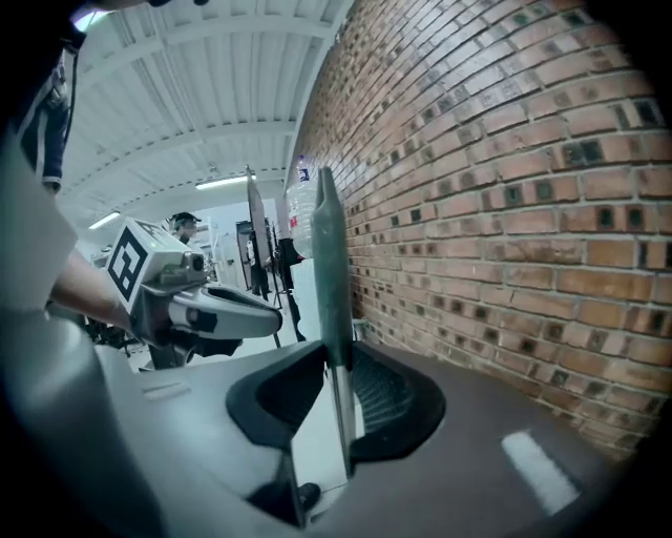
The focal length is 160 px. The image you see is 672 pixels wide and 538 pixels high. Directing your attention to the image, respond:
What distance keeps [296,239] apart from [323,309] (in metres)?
0.82

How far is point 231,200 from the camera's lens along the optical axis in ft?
10.15

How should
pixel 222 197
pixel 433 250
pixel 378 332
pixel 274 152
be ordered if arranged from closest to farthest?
pixel 433 250, pixel 378 332, pixel 274 152, pixel 222 197

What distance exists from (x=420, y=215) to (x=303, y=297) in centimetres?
64.4

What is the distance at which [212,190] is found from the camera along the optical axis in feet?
9.33

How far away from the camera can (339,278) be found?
3.97 inches

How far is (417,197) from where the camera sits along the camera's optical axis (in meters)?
0.48

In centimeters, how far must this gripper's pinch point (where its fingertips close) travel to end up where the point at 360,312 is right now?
99.8

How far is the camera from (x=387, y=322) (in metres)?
0.78

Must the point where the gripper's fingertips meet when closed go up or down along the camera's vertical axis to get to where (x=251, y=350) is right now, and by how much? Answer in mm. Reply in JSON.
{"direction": "down", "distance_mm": 838}

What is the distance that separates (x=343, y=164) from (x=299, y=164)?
26.7cm

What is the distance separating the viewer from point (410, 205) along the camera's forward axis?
1.699ft

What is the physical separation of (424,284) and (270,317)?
1.768ft

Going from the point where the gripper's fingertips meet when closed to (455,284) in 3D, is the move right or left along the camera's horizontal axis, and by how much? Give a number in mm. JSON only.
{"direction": "right", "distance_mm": 357}

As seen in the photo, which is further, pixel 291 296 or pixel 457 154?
pixel 291 296

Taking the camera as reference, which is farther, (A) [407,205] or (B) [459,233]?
(A) [407,205]

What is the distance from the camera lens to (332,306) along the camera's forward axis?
0.10 meters

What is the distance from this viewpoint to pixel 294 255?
1.38 m

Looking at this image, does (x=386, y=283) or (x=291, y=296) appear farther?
(x=291, y=296)

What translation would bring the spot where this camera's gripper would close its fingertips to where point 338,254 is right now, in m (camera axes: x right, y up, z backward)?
(0.007, 0.060, 0.007)

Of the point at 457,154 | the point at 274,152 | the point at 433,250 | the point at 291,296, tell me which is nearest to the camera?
the point at 457,154

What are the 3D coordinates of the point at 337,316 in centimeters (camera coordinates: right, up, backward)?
(-0.1, -3.4, -10.3)

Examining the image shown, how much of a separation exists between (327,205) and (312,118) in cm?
170.3

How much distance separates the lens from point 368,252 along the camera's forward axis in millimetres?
832

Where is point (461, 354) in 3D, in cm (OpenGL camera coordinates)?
(40.5, -29.5, -40.7)

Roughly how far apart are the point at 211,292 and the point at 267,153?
341.4 centimetres

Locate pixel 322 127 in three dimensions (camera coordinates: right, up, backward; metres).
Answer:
(-0.126, 1.068, -0.999)
